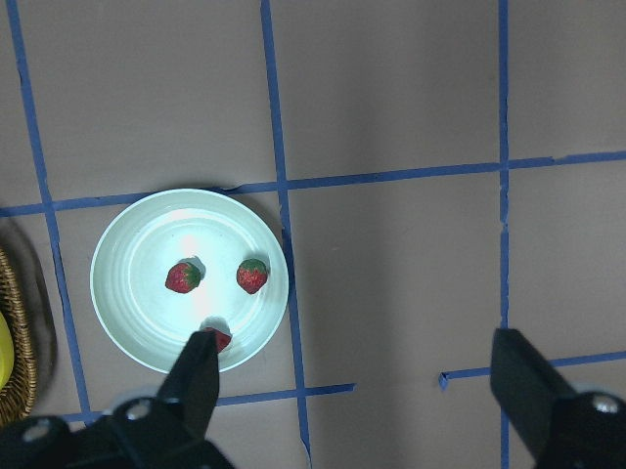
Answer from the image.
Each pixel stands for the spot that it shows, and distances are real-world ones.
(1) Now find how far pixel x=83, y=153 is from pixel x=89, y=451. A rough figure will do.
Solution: 43 centimetres.
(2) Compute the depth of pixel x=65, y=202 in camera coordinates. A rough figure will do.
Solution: 46 centimetres.
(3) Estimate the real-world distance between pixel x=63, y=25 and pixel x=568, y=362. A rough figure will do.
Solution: 65 centimetres.
